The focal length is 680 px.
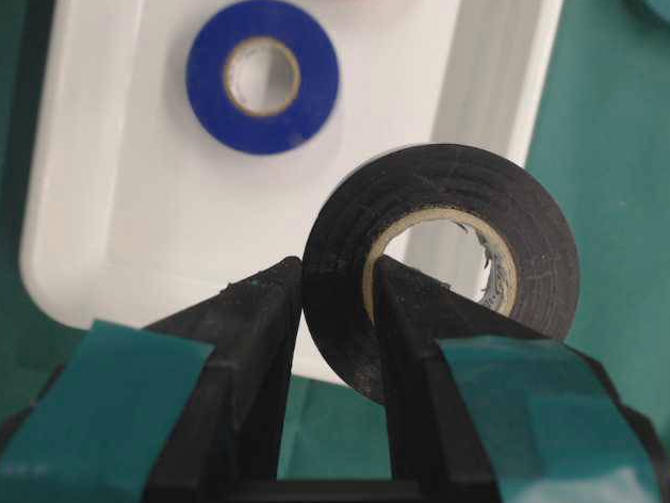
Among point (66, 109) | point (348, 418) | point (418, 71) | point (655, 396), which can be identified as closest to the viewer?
point (655, 396)

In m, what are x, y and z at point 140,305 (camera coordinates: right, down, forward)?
(-0.036, 0.010, 0.125)

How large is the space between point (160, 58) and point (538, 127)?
195mm

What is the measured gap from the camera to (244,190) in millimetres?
352

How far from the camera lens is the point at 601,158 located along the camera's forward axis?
13.58 inches

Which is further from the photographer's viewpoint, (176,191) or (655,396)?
(176,191)

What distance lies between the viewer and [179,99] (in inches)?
13.63

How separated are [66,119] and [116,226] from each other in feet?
0.210

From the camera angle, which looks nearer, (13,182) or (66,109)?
(66,109)

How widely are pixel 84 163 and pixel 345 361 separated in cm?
23.6

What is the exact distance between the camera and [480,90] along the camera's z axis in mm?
332

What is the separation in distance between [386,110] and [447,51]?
0.138ft

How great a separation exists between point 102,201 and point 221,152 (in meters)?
0.067

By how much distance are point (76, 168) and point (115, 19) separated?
0.076 m

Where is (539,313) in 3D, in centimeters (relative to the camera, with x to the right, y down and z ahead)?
(3.6, 1.1, 12.1)

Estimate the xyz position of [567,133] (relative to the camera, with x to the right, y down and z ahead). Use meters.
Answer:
(0.117, -0.060, 0.344)

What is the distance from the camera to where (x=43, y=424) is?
82mm

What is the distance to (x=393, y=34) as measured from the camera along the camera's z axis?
33.9cm

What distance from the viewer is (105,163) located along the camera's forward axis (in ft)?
1.141

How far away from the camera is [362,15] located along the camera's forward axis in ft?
1.108

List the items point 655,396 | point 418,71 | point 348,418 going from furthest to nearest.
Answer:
1. point 348,418
2. point 418,71
3. point 655,396

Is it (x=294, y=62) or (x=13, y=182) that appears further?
(x=13, y=182)

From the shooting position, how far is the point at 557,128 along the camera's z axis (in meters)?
0.343
